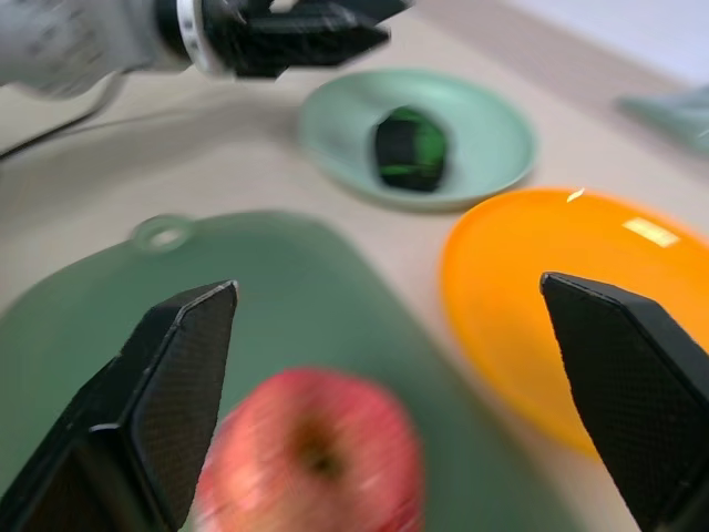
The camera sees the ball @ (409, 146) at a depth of 31.5 centimeters.
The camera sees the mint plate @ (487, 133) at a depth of 39.1 centimeters.
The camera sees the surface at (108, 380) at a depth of 6.1 centimeters.
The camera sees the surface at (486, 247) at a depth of 29.6 centimeters.
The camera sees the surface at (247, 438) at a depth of 14.0 centimeters.
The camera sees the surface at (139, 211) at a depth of 30.1 centimeters.
